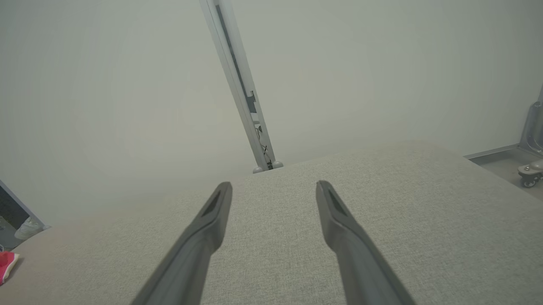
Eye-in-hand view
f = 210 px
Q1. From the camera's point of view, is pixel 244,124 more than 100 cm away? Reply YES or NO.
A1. NO

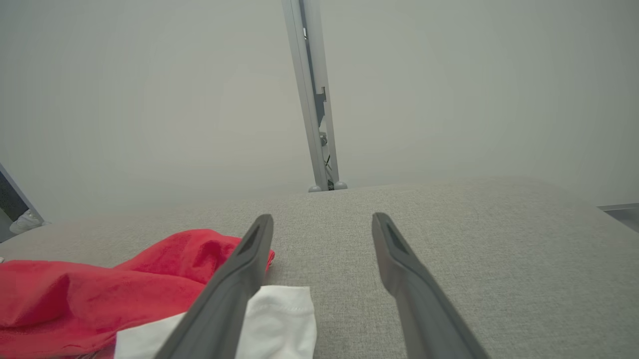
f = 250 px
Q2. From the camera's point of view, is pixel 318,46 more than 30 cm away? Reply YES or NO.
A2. YES

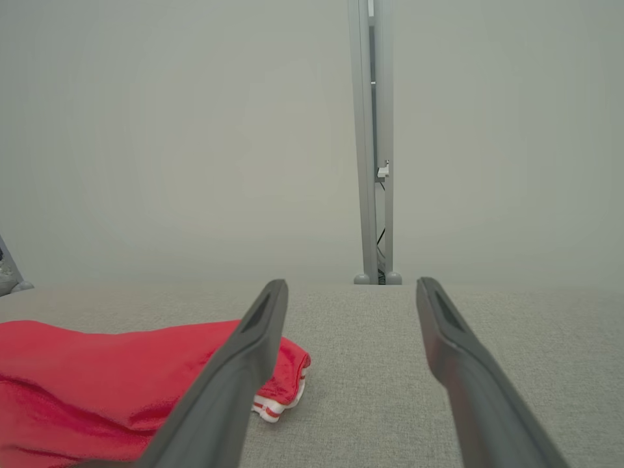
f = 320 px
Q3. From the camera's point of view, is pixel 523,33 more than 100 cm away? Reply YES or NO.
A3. NO

